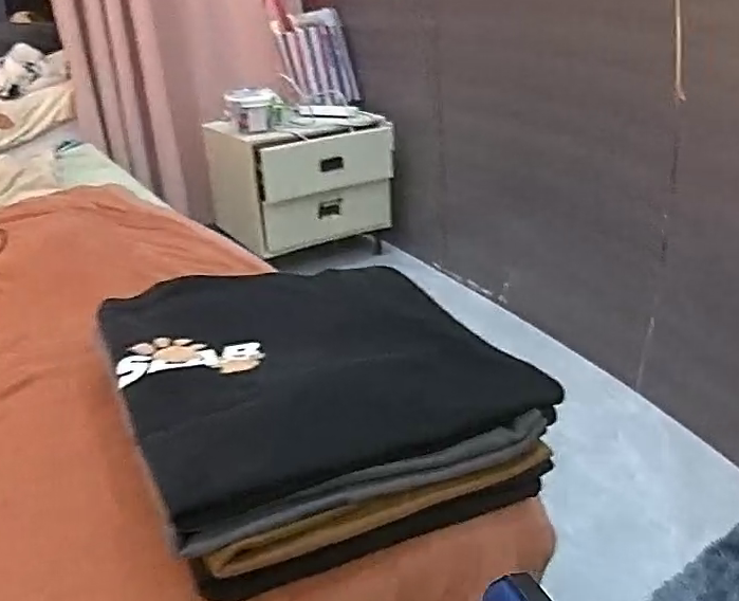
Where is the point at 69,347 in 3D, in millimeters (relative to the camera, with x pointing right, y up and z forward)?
(-328, -48, 684)

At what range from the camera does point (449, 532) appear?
52.3 cm

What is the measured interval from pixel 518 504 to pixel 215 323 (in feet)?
1.102

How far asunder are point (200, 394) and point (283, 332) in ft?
0.397

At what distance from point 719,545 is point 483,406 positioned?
3.050 ft

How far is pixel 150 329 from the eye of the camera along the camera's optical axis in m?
0.625

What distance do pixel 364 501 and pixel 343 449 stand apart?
4.2cm

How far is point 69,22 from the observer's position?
46.72 inches

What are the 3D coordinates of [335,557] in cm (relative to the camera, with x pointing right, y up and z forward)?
(-2.0, -18.6, 46.5)

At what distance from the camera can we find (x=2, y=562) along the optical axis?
1.394ft

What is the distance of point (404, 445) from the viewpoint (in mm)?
477

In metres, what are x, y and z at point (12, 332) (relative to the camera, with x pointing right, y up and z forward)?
(-0.417, -0.031, 0.707)

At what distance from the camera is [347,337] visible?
2.052ft

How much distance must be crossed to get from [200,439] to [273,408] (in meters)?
0.064

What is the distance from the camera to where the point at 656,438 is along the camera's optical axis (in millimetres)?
1389

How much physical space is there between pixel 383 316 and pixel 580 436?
0.890 metres

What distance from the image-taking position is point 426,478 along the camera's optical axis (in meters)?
0.486

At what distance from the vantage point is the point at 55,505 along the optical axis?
483 mm
